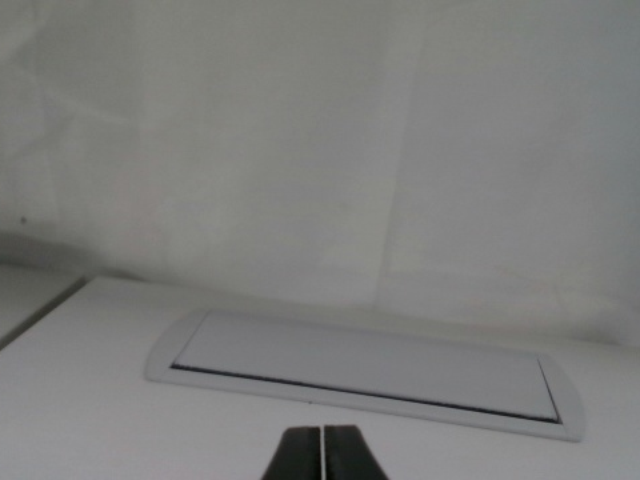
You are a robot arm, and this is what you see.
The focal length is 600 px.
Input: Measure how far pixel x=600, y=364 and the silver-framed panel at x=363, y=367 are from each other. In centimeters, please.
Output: Roughly 21.2cm in a straight line.
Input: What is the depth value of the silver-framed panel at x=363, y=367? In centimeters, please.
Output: The silver-framed panel at x=363, y=367 sits about 48.4cm away.
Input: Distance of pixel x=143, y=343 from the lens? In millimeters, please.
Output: 500mm from the camera.
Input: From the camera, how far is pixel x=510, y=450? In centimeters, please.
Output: Roughly 40.3cm from the viewpoint.
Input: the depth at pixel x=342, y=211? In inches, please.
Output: About 21.4in.
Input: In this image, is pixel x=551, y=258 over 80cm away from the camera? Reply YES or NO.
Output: NO
